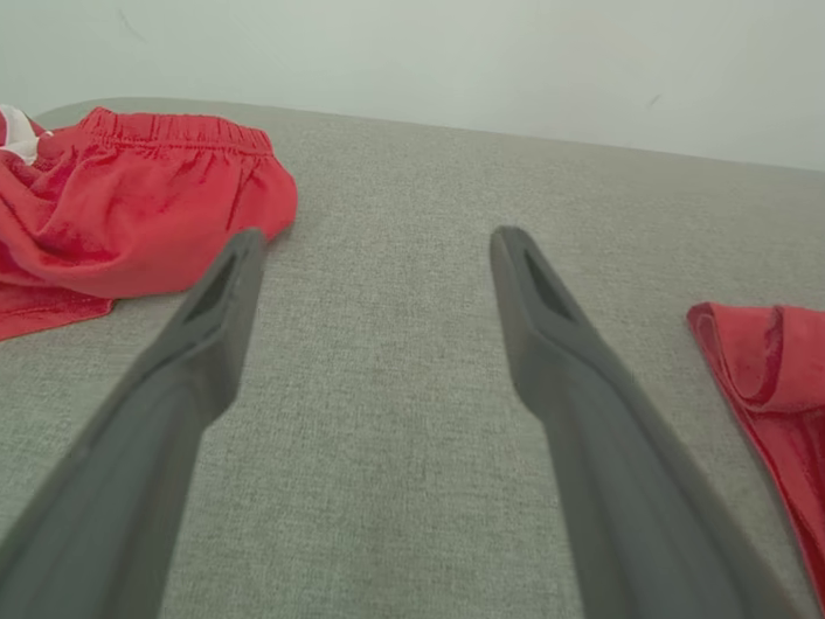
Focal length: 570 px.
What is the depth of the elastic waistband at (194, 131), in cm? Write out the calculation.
True size ≈ 9.2 cm
Opposite edges: (78, 123), (267, 136)
Size in pixels = √((267 − 78)² + (136 − 123)²) = 189 px
Depth = focal length × true size / size in pixels = 570 × 9.2 / 189 = 27.7 cm
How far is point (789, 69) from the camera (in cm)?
58.7
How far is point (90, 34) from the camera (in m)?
0.620
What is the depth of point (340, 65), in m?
0.618
